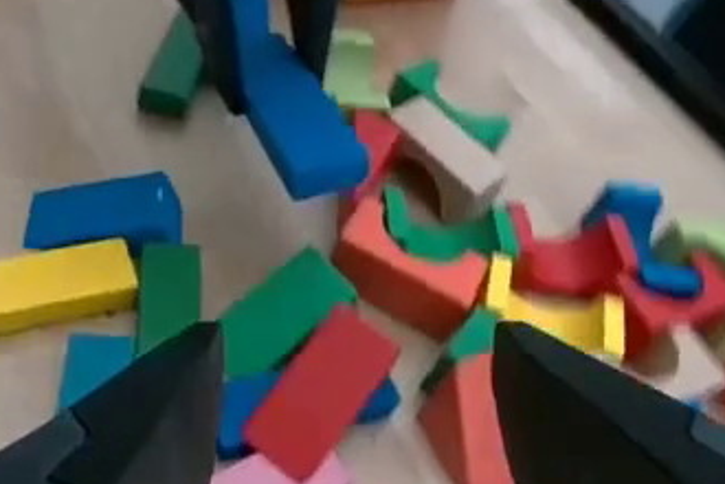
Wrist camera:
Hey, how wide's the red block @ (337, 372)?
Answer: 1 inch.
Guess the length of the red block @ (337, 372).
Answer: 2 inches.
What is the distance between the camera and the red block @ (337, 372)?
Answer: 10 inches.
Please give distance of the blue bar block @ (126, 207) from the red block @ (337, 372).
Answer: 4 inches.
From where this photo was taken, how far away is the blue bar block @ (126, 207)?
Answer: 12 inches.
